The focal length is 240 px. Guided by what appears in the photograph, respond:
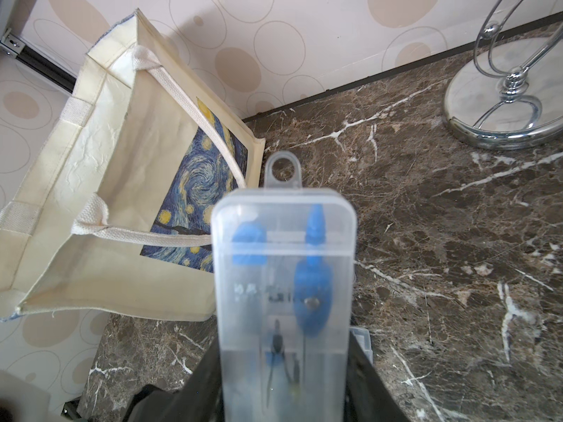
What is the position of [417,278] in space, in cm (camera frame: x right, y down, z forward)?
(16.9, 7.8, 29.3)

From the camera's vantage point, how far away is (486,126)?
29.1 cm

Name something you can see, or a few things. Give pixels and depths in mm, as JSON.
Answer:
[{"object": "canvas bag", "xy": [110, 183], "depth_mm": 227}]

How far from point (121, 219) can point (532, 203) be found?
1.464 feet

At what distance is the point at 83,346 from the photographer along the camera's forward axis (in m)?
0.626

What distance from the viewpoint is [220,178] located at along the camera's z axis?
1.199ft

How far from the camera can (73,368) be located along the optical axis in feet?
1.989

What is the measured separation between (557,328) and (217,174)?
16.26 inches

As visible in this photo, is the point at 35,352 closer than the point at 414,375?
No

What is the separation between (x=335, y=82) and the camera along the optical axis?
0.497 m

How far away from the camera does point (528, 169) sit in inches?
10.69

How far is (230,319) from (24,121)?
816 mm

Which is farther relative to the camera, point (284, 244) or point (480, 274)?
point (480, 274)

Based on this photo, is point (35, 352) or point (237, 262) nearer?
point (237, 262)

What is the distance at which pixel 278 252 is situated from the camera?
69 mm

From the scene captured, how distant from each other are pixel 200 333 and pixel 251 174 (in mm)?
302

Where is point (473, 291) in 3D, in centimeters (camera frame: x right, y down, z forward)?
(21.3, 8.3, 26.1)

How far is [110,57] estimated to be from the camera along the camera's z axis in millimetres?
371
